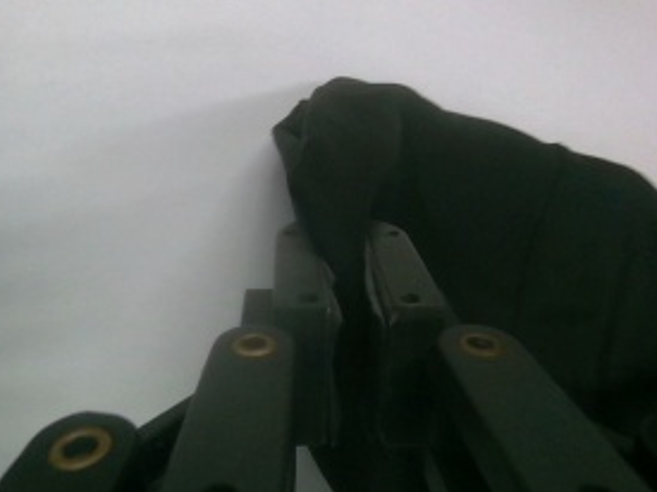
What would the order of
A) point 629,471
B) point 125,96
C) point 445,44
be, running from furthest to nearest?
point 445,44 > point 125,96 > point 629,471

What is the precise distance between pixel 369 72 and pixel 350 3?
0.040m

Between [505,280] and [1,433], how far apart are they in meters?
0.169

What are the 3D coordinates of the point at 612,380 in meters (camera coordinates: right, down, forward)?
(0.102, 0.049, 0.197)

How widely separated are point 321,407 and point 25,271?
10.5cm

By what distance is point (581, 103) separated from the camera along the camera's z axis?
26.7 cm

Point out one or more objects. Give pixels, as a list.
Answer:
- cloth [354,161]

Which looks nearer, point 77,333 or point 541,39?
point 77,333

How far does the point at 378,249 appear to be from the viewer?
9.9 cm

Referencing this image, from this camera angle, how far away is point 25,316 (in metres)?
0.136

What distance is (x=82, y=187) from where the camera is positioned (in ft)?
0.511

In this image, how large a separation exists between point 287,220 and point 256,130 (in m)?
0.038

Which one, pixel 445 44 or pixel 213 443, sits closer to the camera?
pixel 213 443

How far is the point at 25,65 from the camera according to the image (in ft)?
0.540

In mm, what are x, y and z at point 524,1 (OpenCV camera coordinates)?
(106, -134, 287)

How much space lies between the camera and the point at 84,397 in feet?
0.439

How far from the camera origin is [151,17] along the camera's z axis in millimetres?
192

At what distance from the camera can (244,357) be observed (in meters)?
0.070
